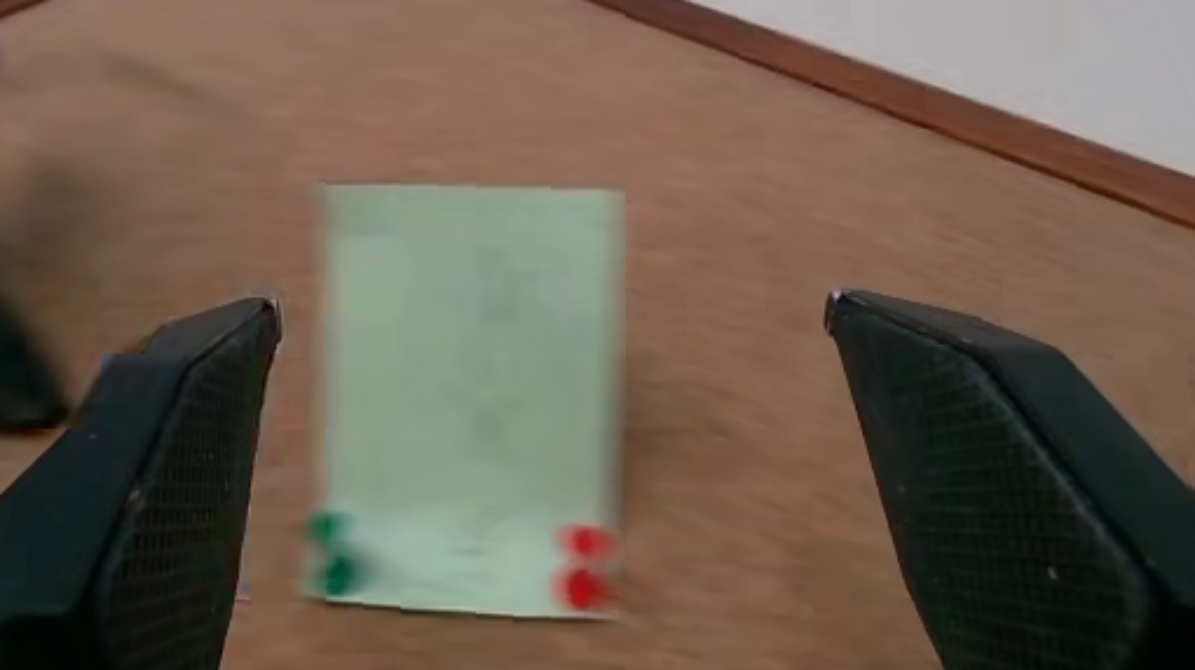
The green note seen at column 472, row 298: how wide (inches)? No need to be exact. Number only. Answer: 2
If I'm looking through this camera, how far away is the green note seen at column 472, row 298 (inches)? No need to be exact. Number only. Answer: 6
